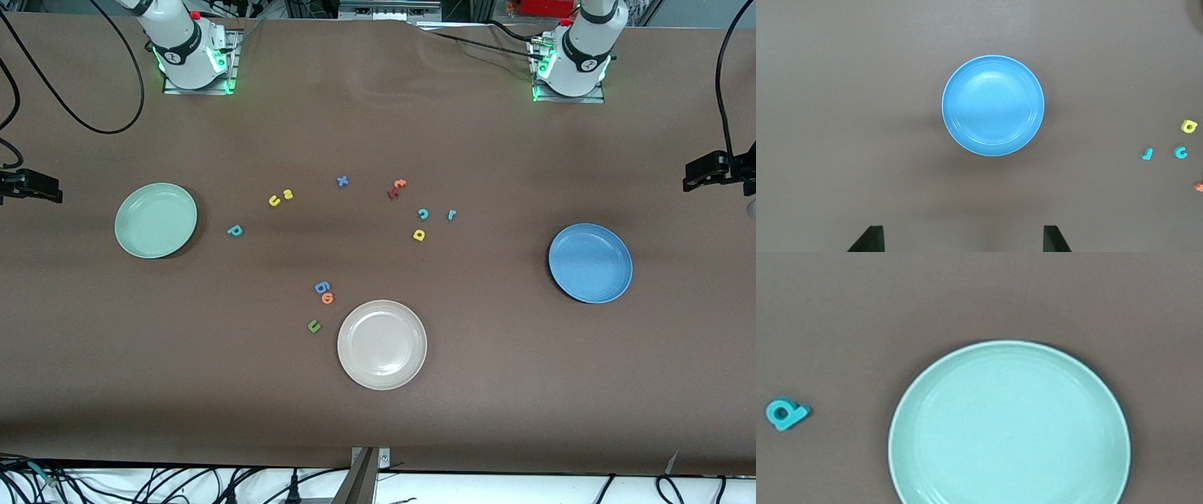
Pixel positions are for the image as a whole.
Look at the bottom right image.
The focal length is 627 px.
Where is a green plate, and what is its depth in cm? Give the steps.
Location: (1010, 451)
Edge pixels: (889, 451), (1130, 451)
Size in the image = 1130 − 889 = 241 px
Physical size ≈ 19.8 cm
Depth = focal length × physical size ÷ size in the image = 627 × 19.8 ÷ 241 = 51.5 cm
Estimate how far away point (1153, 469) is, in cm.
54.5
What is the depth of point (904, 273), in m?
0.491
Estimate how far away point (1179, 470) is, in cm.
54.5
